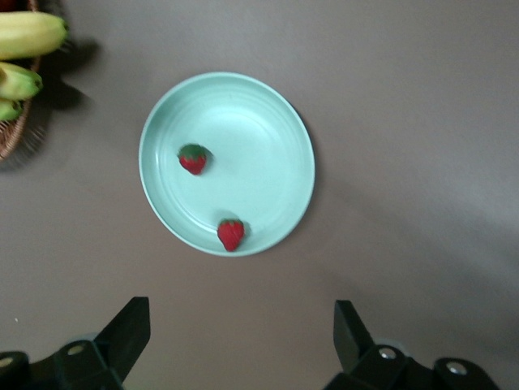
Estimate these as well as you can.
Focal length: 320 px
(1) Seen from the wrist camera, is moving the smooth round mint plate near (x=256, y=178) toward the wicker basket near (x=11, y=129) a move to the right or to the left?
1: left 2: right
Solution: 1: left
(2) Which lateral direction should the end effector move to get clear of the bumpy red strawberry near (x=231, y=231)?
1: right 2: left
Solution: 1: right
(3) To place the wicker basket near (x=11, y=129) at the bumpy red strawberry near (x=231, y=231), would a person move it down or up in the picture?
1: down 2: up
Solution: 1: down
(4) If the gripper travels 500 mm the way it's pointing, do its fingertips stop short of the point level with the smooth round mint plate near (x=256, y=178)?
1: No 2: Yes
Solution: 1: No
